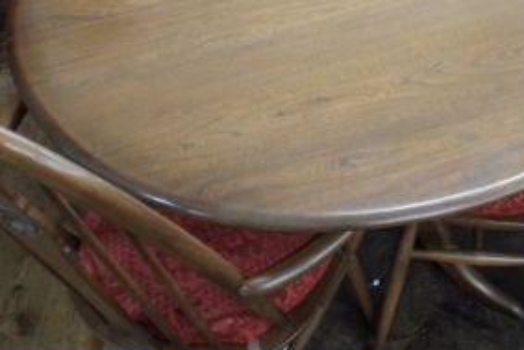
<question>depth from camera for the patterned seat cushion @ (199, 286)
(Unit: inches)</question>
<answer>The z-distance from the camera to the patterned seat cushion @ (199, 286) is 59.7 in.</answer>
